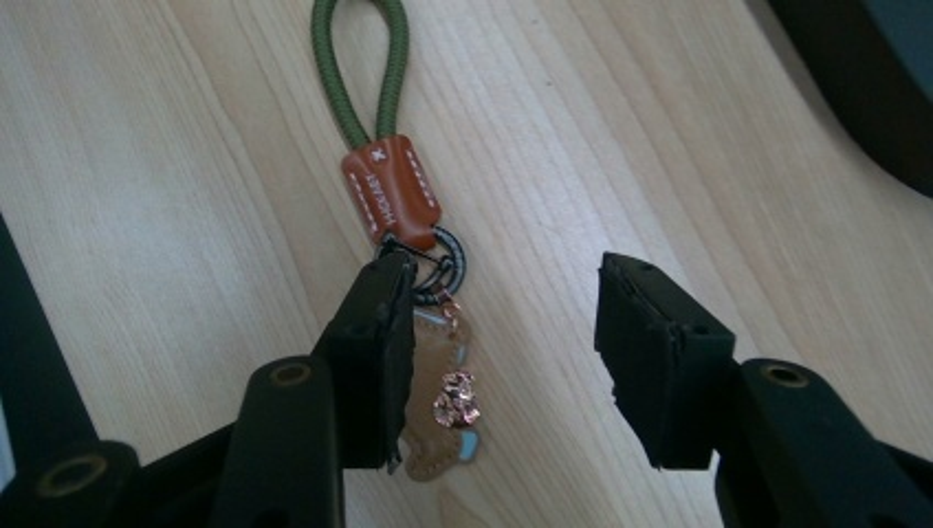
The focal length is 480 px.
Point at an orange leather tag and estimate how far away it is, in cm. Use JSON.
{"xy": [390, 190], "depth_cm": 15.9}
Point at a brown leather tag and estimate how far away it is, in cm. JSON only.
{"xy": [436, 443], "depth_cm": 16.2}
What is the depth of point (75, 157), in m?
0.174
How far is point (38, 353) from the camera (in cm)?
16.9
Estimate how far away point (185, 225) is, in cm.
17.1
